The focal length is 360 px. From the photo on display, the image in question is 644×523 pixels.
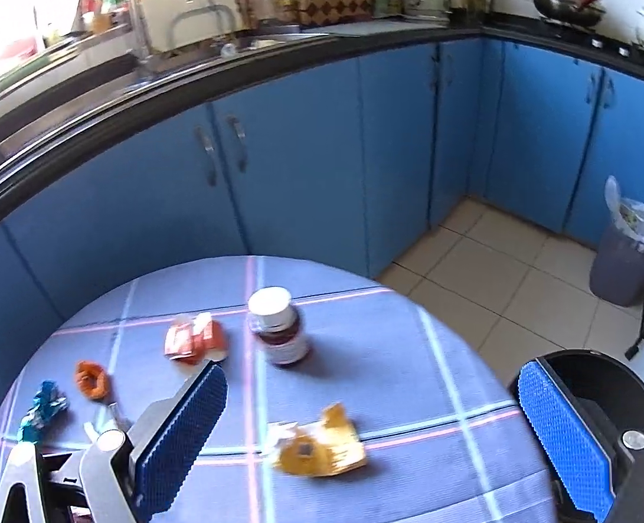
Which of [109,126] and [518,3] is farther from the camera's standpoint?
[518,3]

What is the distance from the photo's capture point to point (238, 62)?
543 mm

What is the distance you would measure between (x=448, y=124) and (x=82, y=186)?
108.9cm

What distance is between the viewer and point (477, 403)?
263 mm

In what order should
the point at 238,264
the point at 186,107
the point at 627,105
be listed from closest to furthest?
1. the point at 238,264
2. the point at 186,107
3. the point at 627,105

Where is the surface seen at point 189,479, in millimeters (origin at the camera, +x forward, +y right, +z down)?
(243, -113, 173)

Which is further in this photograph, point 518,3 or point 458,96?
point 518,3

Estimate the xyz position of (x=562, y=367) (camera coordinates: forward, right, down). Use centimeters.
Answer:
(36.0, 28.9, 13.1)

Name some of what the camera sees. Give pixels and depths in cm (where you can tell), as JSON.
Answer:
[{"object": "teal scrap", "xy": [39, 409]}, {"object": "crumpled yellow wrapper", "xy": [317, 450], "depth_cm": 24.1}, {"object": "orange-white wrapper", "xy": [195, 339], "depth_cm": 32.0}, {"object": "orange scrap", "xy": [91, 378], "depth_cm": 31.3}, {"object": "brown pill bottle", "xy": [278, 327], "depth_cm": 28.9}]

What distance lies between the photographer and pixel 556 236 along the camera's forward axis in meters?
1.290

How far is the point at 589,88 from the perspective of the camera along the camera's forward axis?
0.870 metres

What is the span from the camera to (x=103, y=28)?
0.691 meters

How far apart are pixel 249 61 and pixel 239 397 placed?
1.714 feet

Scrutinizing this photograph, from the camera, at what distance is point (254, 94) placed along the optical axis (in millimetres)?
580

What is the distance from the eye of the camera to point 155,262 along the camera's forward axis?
0.577m

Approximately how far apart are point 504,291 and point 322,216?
696mm

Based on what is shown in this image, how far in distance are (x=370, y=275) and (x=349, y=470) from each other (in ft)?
3.099

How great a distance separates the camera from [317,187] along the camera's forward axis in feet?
2.644
